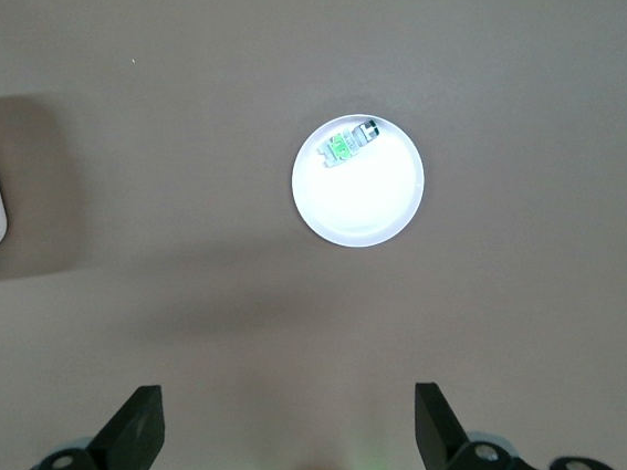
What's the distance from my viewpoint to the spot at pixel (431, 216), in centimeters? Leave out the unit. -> 62.1
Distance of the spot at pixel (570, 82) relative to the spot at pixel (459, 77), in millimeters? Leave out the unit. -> 155
